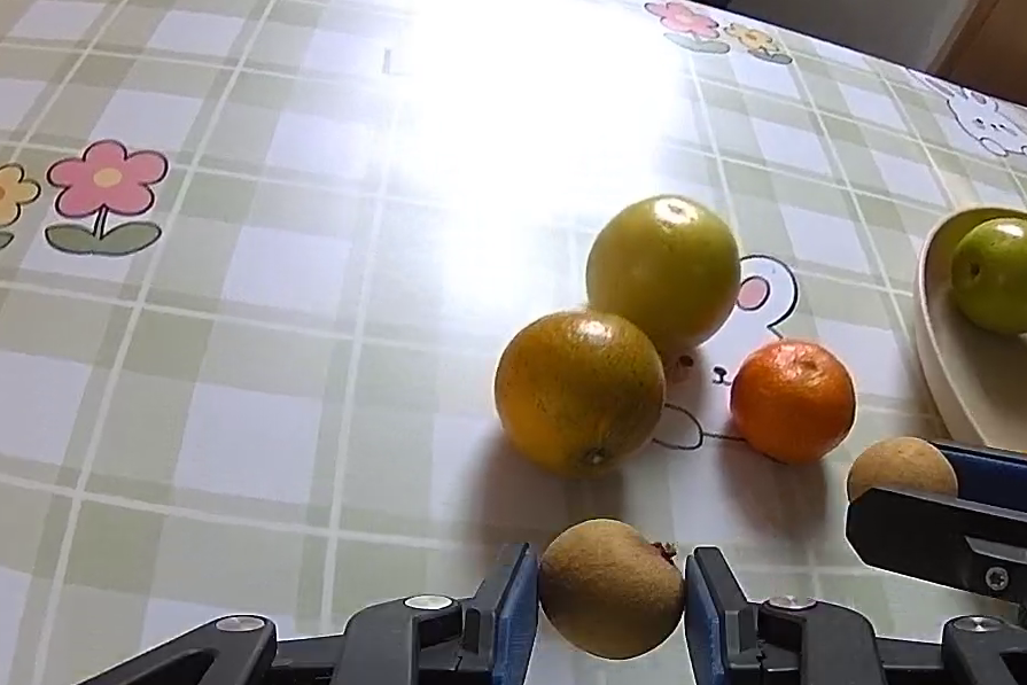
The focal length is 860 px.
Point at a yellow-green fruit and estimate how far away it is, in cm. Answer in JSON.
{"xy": [664, 271], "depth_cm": 23.4}
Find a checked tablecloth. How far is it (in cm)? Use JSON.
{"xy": [165, 334], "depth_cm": 21.0}
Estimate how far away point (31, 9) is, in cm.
27.7
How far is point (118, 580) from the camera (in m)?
0.167
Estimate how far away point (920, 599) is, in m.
0.231
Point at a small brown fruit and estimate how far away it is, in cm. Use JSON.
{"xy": [613, 589], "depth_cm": 13.7}
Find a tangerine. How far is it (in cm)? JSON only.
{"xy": [793, 399], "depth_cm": 23.2}
